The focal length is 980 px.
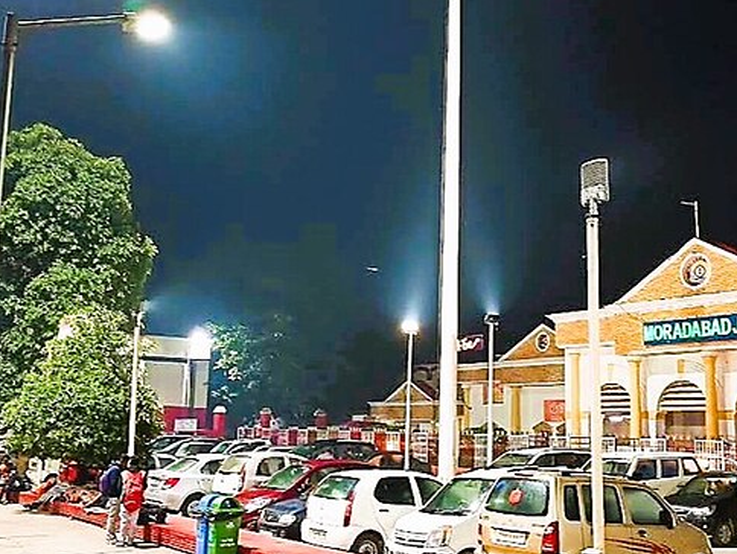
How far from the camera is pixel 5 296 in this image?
31.4 meters

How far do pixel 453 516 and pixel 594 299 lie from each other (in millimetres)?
3827

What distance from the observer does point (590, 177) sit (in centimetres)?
1105

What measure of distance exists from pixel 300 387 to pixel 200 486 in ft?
113

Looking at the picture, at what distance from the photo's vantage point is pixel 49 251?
31979 millimetres

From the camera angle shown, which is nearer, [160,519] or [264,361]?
[160,519]

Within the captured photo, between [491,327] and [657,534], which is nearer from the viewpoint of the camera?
[657,534]

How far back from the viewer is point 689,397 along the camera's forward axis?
110 ft

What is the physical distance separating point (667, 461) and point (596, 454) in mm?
11740

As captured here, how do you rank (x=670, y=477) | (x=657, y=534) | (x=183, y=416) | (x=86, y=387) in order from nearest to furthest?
(x=657, y=534)
(x=670, y=477)
(x=86, y=387)
(x=183, y=416)

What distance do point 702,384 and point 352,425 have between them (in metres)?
19.5

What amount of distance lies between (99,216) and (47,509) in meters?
12.1

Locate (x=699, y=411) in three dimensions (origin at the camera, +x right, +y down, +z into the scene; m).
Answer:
(12.32, 5.02, 36.06)

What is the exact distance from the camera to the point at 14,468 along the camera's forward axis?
28834 mm

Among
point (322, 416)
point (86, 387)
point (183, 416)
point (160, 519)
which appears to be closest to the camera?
point (160, 519)

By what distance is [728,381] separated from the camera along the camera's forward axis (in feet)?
101

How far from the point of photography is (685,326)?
101 feet

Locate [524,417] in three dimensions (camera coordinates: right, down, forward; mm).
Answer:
(6617, 5974, 41203)

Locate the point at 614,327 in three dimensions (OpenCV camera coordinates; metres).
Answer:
(8.44, 1.76, 33.33)

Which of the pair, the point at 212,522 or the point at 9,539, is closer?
the point at 212,522

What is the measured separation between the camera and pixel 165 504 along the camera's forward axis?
22.2m

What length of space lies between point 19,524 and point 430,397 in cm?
2970

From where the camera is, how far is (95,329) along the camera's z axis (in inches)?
1079
